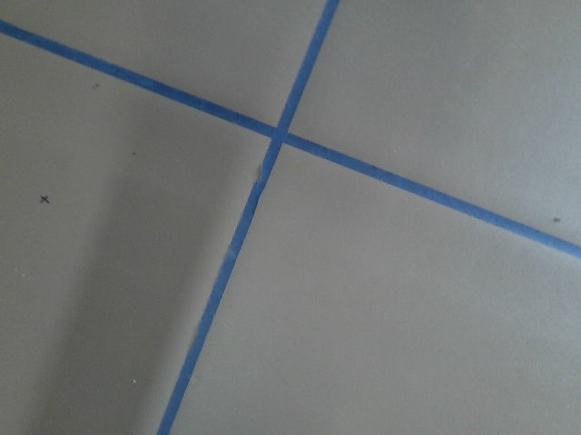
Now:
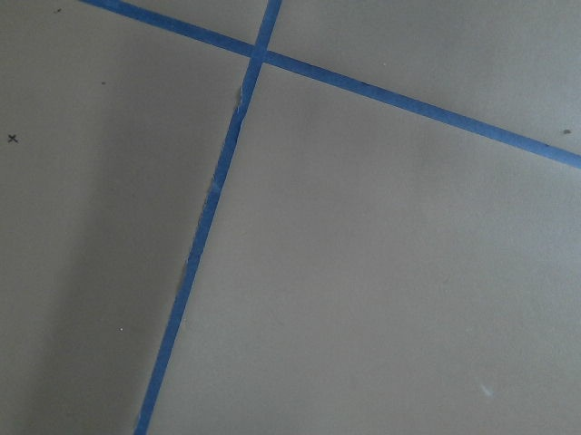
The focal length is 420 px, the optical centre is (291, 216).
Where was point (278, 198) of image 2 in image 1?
[289, 267]
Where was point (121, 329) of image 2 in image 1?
[135, 381]
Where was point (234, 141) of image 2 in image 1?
[252, 213]
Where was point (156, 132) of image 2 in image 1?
[180, 201]
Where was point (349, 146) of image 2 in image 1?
[357, 222]
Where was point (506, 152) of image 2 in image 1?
[500, 236]
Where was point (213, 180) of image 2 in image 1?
[230, 247]
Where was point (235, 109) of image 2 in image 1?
[255, 183]
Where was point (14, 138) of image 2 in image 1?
[46, 199]
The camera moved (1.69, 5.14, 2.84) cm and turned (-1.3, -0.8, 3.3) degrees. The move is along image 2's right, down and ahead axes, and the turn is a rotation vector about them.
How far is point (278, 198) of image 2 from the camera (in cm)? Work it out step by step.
In image 1: (289, 267)
Lens distortion: small
Without the rotation = (289, 267) rotated by (1.3, 0.8, -3.3) degrees = (298, 257)
Shift in y = 257 - 198 = 59 px
Pixels from centre = 257 - 216 = 41 px
Depth = (focal length × move down - pixels from centre × move ahead) / shift = (420 × 5.14 - 41 × 2.84) / 59 = (2158.8 - 116.44) / 59 = 2042.36 / 59 = 34.6 cm
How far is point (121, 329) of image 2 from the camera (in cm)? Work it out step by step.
In image 1: (135, 381)
Lens distortion: small
Without the rotation = (135, 381) rotated by (1.3, 0.8, -3.3) degrees = (152, 378)
Shift in y = 378 - 329 = 49 px
Pixels from centre = 378 - 216 = 162 px
Depth = (focal length × move down - pixels from centre × move ahead) / shift = (420 × 5.14 - 162 × 2.84) / 49 = (2158.8 - 460.08) / 49 = 1698.72 / 49 = 34.7 cm
